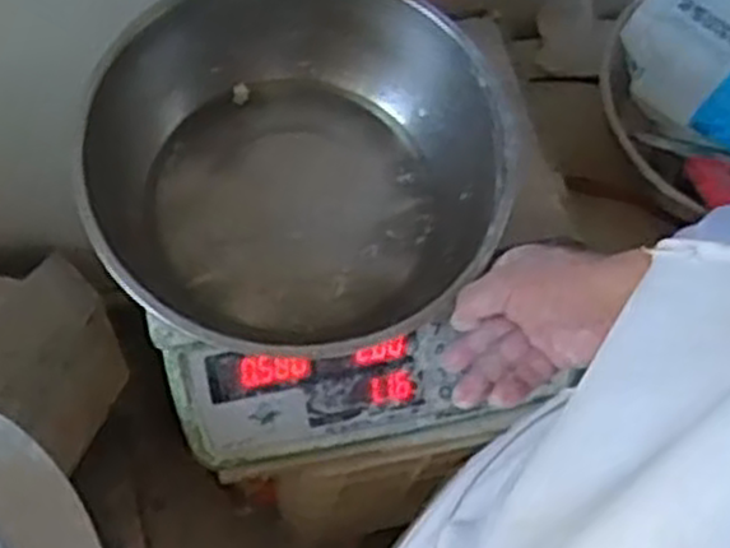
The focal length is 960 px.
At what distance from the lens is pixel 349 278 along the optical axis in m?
0.705

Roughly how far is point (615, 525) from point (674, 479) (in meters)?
0.024

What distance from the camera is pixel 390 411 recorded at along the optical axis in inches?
29.63

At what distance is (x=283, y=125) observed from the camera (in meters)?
0.751

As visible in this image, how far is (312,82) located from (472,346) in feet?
0.843

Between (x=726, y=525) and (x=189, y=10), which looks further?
(x=189, y=10)

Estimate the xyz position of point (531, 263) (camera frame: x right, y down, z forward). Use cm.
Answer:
(9.5, -0.6, 55.5)

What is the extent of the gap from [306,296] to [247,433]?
11.9 cm

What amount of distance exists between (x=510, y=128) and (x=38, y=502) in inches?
15.66

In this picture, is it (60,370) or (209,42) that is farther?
(60,370)

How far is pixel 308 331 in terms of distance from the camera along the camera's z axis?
688mm

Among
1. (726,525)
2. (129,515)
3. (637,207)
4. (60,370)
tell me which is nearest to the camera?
(726,525)

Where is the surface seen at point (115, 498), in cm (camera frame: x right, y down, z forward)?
(-34.6, 31.1, 131.8)

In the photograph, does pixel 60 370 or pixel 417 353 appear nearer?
pixel 417 353

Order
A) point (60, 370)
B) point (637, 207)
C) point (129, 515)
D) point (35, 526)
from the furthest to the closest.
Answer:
point (129, 515), point (60, 370), point (637, 207), point (35, 526)

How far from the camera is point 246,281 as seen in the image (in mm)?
701

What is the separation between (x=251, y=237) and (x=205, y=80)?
126mm

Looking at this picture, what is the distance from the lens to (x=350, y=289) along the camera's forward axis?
0.700 metres

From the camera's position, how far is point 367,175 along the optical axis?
747mm

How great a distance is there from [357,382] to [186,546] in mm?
694

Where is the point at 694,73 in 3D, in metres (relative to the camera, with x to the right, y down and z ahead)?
(0.287, -0.175, 0.853)

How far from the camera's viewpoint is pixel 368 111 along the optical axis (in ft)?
2.495

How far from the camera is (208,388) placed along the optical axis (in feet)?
2.335
